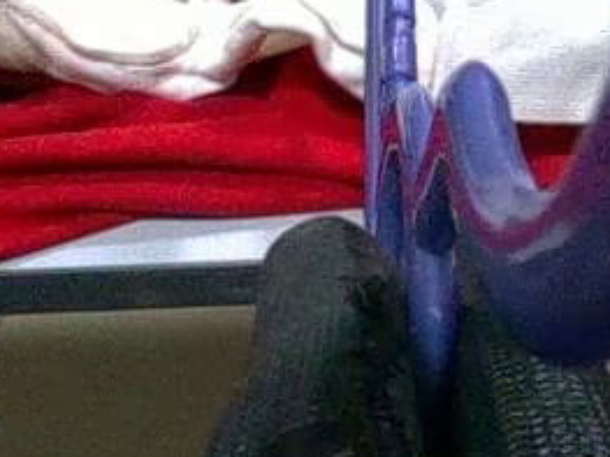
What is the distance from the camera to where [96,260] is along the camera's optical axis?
220 millimetres

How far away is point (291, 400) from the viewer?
63mm

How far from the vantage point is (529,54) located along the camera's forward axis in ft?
0.671

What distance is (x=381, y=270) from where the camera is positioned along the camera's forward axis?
7.7 centimetres

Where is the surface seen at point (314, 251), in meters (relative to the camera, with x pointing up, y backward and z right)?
(-0.002, -0.078, 0.001)

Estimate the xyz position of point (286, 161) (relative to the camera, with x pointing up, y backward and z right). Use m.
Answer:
(0.016, -0.226, -0.004)

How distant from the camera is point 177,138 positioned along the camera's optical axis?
0.227m

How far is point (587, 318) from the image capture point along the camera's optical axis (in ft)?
0.184

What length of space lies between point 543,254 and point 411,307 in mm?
21

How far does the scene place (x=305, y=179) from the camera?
0.748 feet

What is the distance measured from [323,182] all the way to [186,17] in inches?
2.26

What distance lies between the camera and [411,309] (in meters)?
0.077

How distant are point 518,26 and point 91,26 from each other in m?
0.105

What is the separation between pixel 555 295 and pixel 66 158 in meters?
0.184

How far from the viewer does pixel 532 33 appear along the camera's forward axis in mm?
204

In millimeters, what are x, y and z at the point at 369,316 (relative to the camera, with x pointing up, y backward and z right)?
(-7, -70, 5)
